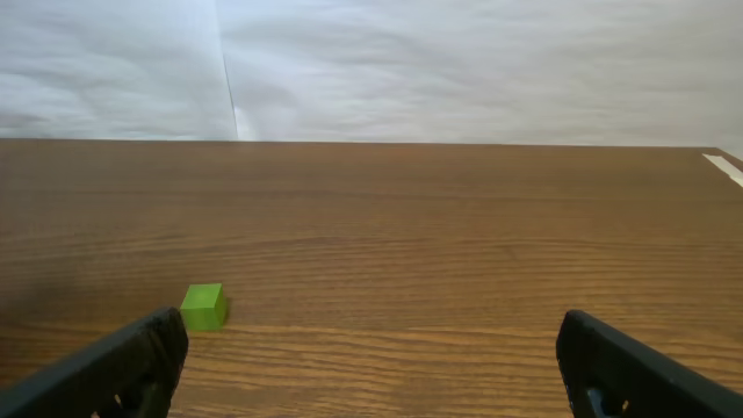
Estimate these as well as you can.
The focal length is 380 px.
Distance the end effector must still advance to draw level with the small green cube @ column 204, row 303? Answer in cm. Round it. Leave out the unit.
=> 13
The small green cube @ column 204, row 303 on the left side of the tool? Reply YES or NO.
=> YES
